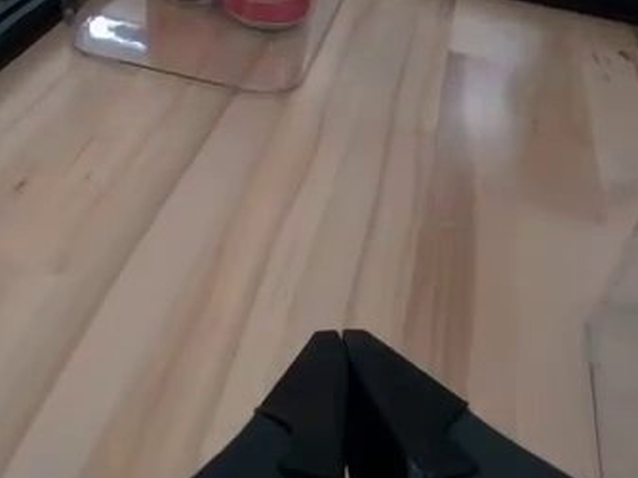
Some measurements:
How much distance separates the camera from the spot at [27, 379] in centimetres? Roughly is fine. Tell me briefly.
The spot at [27, 379] sits 21 centimeters from the camera.
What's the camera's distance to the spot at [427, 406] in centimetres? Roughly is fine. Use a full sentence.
The distance between the camera and the spot at [427, 406] comes out to 8 centimeters.
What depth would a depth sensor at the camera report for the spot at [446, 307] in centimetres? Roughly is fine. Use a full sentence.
From the lens, the spot at [446, 307] is about 27 centimeters away.
